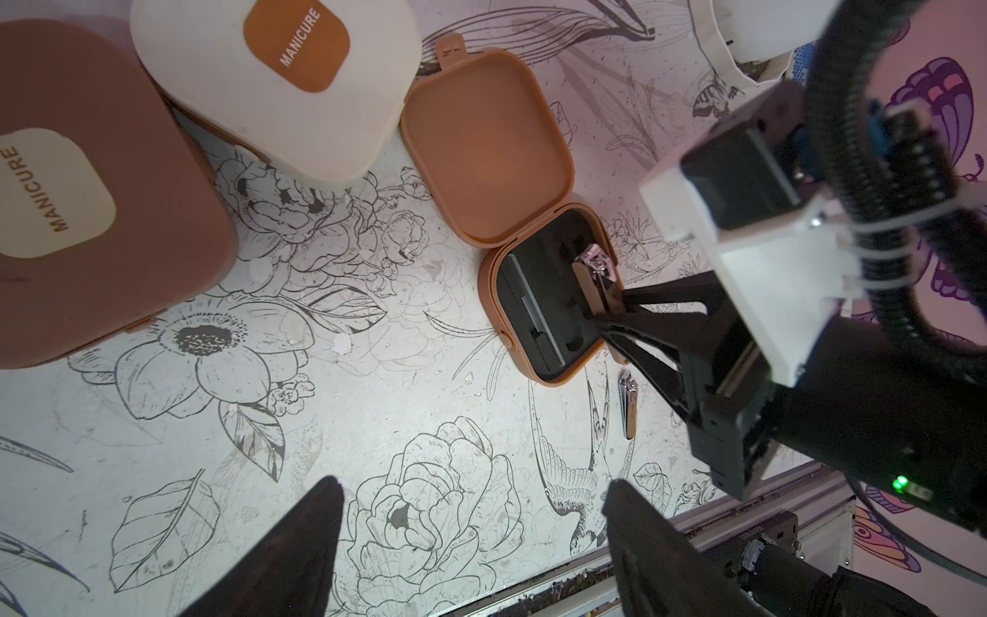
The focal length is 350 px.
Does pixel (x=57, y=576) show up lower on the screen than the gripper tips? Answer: Yes.
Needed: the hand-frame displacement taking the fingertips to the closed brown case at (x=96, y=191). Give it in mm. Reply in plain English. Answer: The TCP reaches the closed brown case at (x=96, y=191) after a tool-frame translation of 152 mm left, 63 mm up and 80 mm forward.
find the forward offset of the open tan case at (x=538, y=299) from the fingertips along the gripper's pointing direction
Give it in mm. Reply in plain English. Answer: The open tan case at (x=538, y=299) lies ahead of the gripper tips, along the gripper axis, by 160 mm.
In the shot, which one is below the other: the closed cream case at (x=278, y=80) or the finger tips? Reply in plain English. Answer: The finger tips appear below the closed cream case at (x=278, y=80) in the shot.
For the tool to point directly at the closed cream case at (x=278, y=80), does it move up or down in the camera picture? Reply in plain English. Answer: Aiming the end effector at the closed cream case at (x=278, y=80) requires, in the camera image, a move up.
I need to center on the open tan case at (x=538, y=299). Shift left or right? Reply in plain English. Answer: In the photo, the open tan case at (x=538, y=299) is found to the right of the gripper.
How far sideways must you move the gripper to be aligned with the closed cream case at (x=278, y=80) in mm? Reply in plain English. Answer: The left/right displacement of the closed cream case at (x=278, y=80) relative to the tool tip is 94 mm left.
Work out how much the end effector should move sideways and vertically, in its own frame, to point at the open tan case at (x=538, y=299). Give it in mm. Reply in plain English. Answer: In the gripper's frame, pointing the fingers straight at the open tan case at (x=538, y=299) calls for a shift of 44 mm right and 21 mm down.
